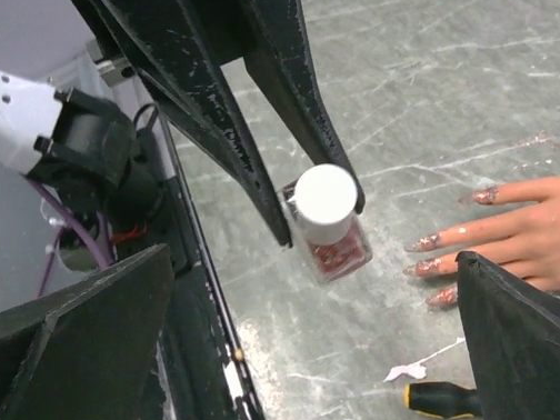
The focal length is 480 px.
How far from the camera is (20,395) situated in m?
0.084

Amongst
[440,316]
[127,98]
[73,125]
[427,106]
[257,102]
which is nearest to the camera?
[440,316]

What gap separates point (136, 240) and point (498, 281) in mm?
456

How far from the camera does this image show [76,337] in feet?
0.329

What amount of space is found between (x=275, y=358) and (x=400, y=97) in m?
0.288

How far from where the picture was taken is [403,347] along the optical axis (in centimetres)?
38.7

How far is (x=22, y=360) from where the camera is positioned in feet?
0.277

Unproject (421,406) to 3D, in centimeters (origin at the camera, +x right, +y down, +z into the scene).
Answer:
(10.3, 14.3, 34.4)

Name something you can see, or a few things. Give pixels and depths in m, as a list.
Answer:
- small black-and-yellow screwdriver [442, 398]: 0.340 m
- bottle [331, 235]: 0.130 m

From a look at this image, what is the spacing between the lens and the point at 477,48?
0.489 meters

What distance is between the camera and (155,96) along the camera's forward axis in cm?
18.3

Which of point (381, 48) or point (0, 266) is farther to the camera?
point (0, 266)

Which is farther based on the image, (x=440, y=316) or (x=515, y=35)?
(x=515, y=35)

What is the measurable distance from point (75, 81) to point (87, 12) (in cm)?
59.0

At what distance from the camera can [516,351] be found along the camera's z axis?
3.72 inches

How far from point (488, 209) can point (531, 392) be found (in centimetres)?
35.3

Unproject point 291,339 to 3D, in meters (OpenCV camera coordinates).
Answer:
(0.011, 0.112, 0.423)

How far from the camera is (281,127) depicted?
1.740 feet
